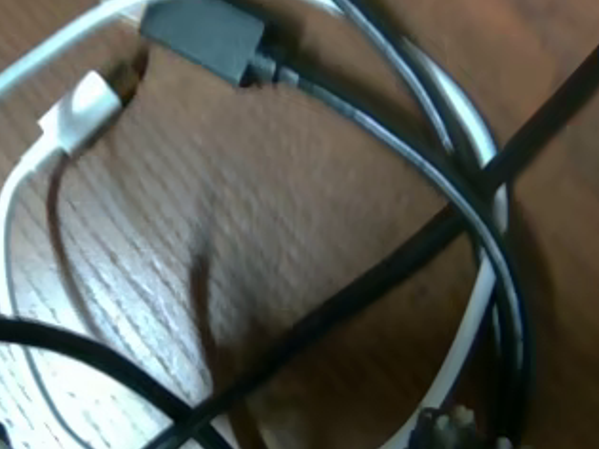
Prompt: Has point <173, 312> got more than 0.079 metres of space between it and the camera?
Response: Yes

Prompt: Has point <567, 99> got more than 0.08 metres of space between it and the camera?
Response: Yes

Prompt: Has point <265, 366> got more than 0.05 metres of space between it and the camera?
Response: Yes

Prompt: Has point <78, 23> got more than 0.26 metres of space between it and the camera?
Response: No

Prompt: Has point <77, 193> got more than 0.1 metres of space between it and the camera?
Response: Yes

Prompt: Has point <46, 35> got more than 0.08 metres of space between it and the camera?
Response: Yes

Prompt: How far away does point <485, 189> sit from the point where this was shot, in m? No need to be exact.
Response: 0.13

Prompt: Between point <46, 35> and point <485, 189>, what's the distance, in m? No need to be exact.
Response: 0.10

